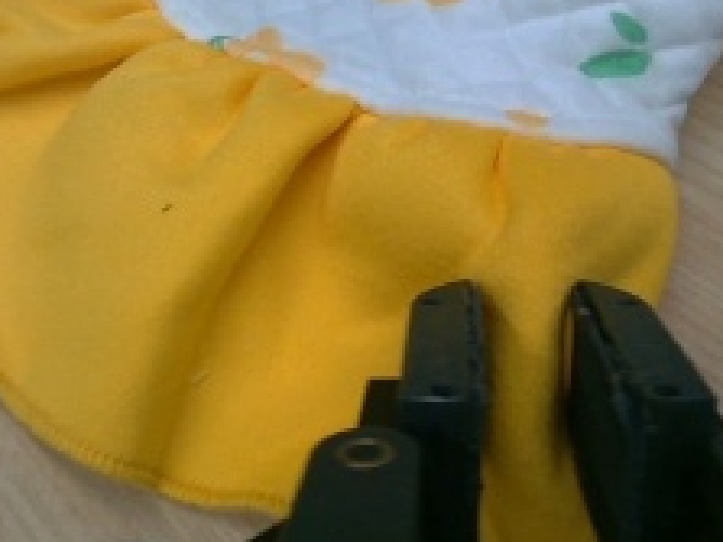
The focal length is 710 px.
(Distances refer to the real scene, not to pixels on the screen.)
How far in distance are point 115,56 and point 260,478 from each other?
0.096 m

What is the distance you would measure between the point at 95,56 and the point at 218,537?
101mm

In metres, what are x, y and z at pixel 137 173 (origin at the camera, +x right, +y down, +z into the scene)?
(-0.034, -0.015, 0.117)

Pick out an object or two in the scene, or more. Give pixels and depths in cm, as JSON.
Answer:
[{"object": "yellow fabric", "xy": [179, 261], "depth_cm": 10.4}]

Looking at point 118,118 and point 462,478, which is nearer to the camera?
point 462,478

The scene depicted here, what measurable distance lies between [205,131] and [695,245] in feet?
0.294

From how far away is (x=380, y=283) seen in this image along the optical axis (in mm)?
107

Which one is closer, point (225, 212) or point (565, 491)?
point (565, 491)

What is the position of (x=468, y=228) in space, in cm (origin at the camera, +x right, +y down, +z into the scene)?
(1.5, -0.6, 9.8)

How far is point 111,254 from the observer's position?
0.356ft

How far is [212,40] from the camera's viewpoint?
146 millimetres

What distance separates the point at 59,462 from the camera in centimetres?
11.0

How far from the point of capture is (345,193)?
10.7 cm

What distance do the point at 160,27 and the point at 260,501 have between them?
0.104 m

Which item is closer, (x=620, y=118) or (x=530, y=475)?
(x=530, y=475)

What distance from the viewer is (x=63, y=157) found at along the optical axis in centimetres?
12.5

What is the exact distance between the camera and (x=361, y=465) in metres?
0.066

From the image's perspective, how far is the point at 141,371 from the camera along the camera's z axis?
0.101m
